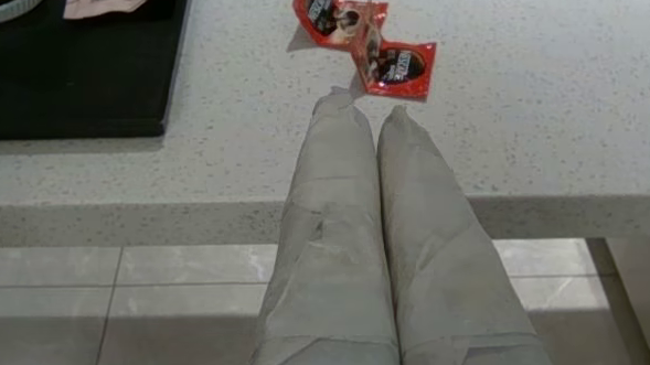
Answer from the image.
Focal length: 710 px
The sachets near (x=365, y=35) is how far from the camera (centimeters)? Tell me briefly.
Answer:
Measured from the camera, the sachets near (x=365, y=35) is 49.6 cm away.
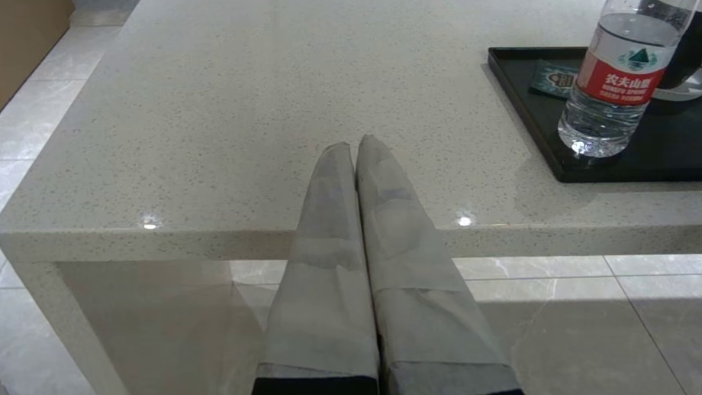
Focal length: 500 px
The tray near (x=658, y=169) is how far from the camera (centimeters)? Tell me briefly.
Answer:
Measured from the camera, the tray near (x=658, y=169) is 49.1 cm away.
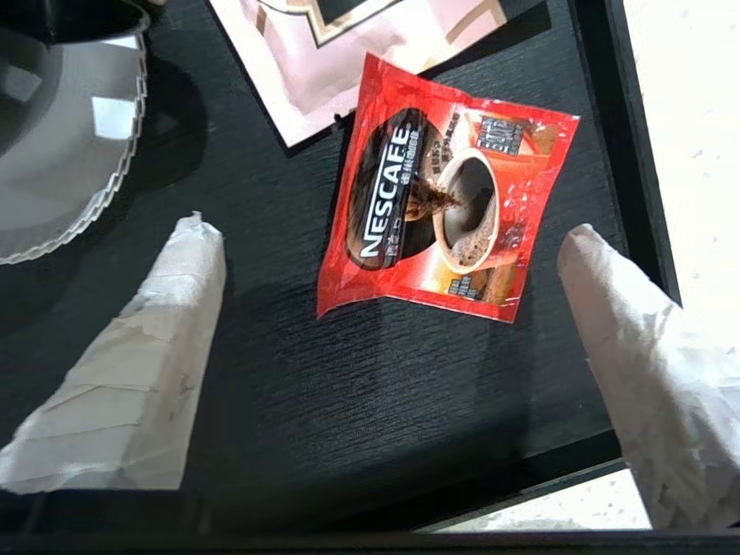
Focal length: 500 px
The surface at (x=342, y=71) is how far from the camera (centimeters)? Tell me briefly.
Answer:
Measured from the camera, the surface at (x=342, y=71) is 12.9 cm away.
